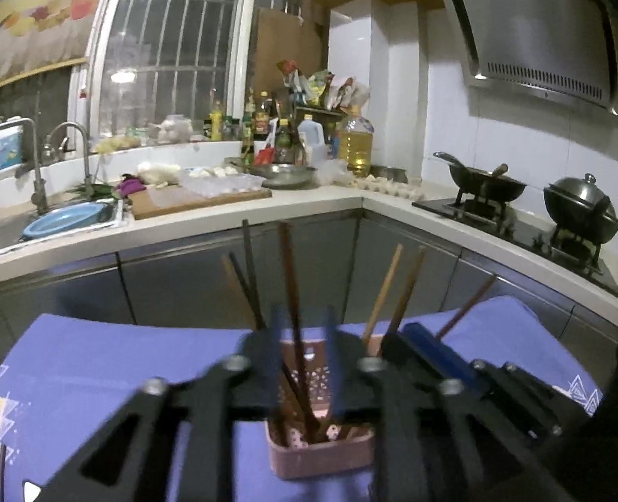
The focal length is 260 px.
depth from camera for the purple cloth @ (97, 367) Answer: roughly 257 mm
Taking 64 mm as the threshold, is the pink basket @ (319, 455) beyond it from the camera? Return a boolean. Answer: true
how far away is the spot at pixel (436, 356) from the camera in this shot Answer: roughly 105 mm
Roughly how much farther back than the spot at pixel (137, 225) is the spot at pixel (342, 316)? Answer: roughly 584 mm
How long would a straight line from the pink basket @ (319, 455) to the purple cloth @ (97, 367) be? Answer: roughly 325 mm
